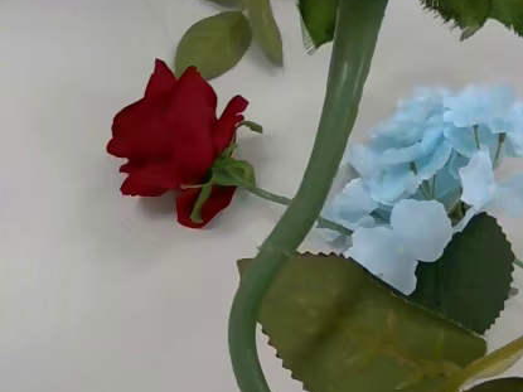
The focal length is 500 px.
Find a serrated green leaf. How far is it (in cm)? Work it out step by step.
Location: (219, 44)
Edges: (199, 21), (224, 72)
Size in pixels = √((224 - 199)² + (72 - 21)²) = 57 px
True size ≈ 4.4 cm
Depth = focal length · true size / size in pixels = 500 · 4.4 / 57 = 38.6 cm
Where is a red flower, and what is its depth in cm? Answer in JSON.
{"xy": [175, 134], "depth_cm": 27.9}
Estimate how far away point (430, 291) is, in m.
0.288
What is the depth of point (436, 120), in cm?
30.1
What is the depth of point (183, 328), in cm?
32.1
